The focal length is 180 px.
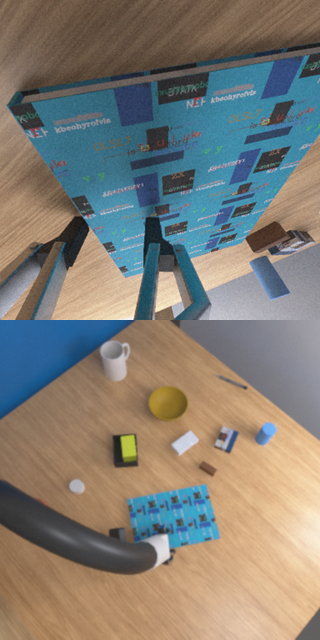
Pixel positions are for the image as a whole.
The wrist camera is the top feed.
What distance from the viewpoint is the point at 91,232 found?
163 millimetres

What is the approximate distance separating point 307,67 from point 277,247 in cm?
35.4

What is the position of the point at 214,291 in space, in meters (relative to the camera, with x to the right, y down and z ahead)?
(0.210, 0.519, 0.727)

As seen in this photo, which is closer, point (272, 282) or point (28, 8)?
point (28, 8)

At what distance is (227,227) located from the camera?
206 mm

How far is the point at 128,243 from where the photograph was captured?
16.6 centimetres

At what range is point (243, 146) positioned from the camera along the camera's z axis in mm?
115

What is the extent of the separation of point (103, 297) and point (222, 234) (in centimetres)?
26.0

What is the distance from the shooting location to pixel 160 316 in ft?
5.082

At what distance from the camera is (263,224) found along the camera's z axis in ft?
0.905

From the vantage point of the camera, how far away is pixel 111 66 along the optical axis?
0.076m

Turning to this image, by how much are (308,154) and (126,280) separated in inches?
11.74

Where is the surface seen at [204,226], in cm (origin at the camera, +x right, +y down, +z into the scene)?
(4.4, 6.7, 18.5)

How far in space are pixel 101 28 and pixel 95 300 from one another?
0.417 meters

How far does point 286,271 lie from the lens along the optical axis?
0.647 m
